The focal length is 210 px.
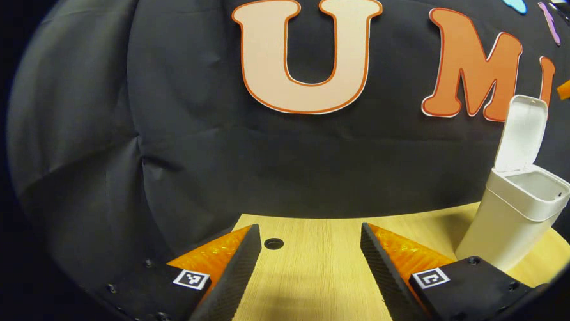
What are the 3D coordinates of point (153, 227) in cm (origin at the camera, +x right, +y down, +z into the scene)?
(-36.4, 21.7, 44.7)

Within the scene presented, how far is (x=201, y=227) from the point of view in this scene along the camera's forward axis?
0.539 metres

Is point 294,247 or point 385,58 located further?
point 294,247

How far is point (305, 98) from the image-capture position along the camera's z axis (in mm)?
391

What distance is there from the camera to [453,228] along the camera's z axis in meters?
0.471

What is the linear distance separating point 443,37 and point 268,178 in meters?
0.582

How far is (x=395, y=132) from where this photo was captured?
0.408 metres

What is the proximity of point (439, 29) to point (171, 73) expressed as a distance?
0.600m

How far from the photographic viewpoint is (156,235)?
0.454 m

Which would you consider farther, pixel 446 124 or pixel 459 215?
pixel 459 215

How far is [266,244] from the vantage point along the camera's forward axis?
22.12 inches

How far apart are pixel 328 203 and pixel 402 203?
0.228 m

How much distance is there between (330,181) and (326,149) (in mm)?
108

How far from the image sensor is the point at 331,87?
0.371 m

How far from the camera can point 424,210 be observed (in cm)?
53.8

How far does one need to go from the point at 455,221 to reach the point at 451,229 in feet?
0.149

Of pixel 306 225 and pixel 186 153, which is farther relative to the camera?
pixel 306 225

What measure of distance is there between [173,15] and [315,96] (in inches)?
15.95

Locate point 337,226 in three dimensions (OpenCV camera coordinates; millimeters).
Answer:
(156, 235, 587)

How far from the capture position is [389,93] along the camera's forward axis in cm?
36.2

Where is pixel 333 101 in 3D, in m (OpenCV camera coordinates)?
(0.097, -0.134, 0.386)
